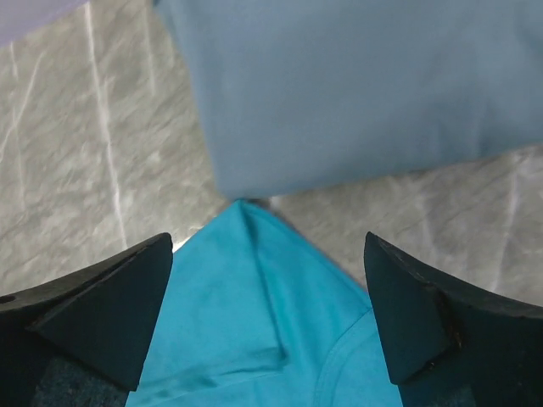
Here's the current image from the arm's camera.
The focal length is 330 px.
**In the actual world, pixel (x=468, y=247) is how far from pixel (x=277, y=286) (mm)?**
140 millimeters

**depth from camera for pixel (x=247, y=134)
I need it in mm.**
Estimated at 218 millimeters.

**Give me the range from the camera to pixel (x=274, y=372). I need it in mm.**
The depth is 246 millimeters.

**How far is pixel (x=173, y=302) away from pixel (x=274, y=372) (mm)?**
The distance is about 92 millimeters.

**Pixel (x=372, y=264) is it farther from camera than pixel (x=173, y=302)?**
No.

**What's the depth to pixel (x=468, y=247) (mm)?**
That's 237 millimeters.

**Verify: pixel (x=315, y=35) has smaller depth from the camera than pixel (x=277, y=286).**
Yes.

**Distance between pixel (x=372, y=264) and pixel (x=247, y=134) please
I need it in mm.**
I get 122 millimeters.

